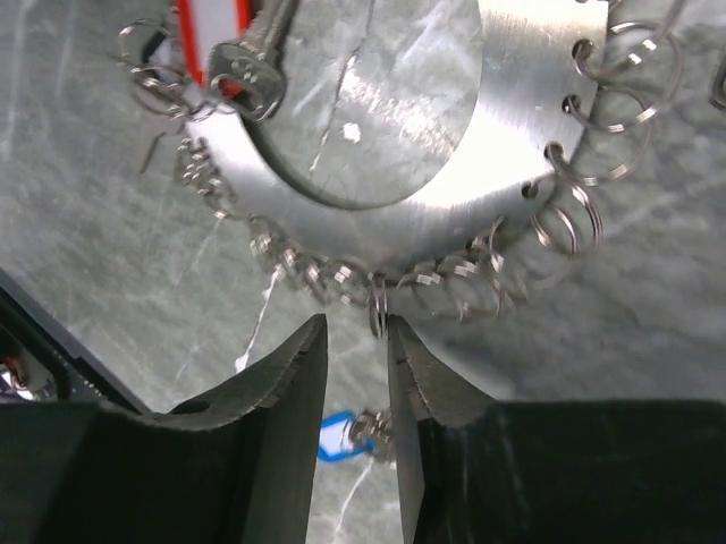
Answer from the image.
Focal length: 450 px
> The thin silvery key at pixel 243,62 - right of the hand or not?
No
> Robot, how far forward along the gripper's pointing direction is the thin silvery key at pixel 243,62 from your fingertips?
0.061 meters
